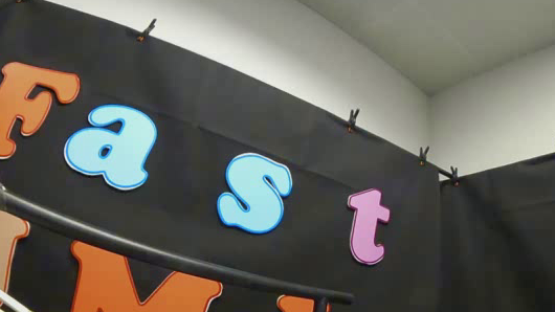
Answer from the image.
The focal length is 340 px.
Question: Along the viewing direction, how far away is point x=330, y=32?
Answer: about 8.2 feet

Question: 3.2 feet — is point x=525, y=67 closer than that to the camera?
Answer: nope

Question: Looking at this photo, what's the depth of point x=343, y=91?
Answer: about 7.9 feet

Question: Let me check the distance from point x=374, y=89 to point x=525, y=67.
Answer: about 4.2 feet

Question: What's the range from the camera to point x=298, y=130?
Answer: about 3.5 feet

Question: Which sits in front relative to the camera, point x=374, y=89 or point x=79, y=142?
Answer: point x=79, y=142

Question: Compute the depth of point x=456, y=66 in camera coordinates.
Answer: about 8.2 feet

